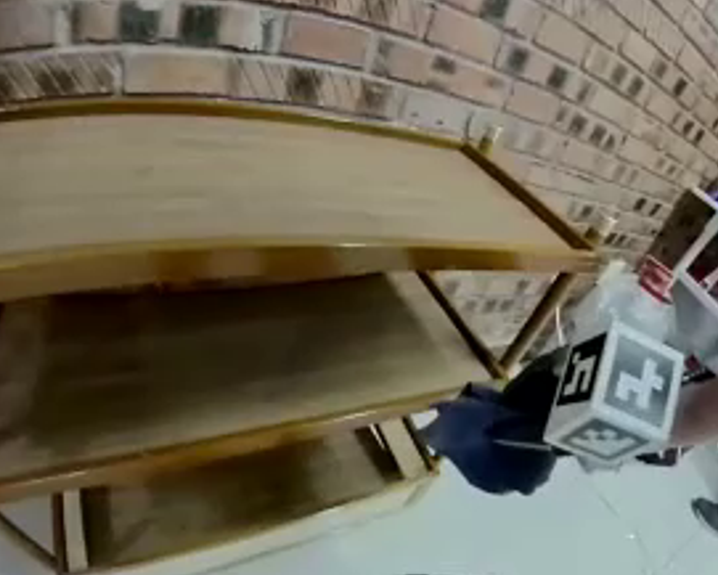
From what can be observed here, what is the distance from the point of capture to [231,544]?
1.771 ft

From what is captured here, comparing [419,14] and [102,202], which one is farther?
[419,14]

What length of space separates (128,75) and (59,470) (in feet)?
1.368

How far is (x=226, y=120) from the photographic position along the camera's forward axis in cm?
43.3

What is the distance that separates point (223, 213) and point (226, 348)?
9.12 inches

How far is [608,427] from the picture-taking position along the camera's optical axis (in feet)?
0.696

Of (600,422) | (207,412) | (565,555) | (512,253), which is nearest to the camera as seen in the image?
(600,422)

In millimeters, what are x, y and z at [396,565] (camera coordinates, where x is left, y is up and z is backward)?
(-62, -550, -666)

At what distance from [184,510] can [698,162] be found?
149.5cm

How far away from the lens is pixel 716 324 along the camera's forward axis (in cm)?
95.3

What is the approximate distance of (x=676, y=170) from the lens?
890 millimetres

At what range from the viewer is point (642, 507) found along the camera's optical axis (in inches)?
34.77

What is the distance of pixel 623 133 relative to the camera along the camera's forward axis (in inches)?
29.48

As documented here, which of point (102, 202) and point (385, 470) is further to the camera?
point (385, 470)

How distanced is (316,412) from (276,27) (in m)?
0.450

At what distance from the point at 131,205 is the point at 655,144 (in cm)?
102.8

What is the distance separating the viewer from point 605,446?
232 millimetres

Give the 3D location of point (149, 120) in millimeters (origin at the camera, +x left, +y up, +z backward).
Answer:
(211, 174, -394)

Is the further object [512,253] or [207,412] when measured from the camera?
[207,412]

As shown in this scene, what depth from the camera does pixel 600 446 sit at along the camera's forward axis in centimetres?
23.5

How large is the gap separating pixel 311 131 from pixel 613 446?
0.439 meters

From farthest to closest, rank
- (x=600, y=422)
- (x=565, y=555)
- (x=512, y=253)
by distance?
(x=565, y=555) > (x=512, y=253) > (x=600, y=422)

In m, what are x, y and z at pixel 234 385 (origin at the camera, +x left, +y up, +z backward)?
(0.141, -0.105, -0.434)
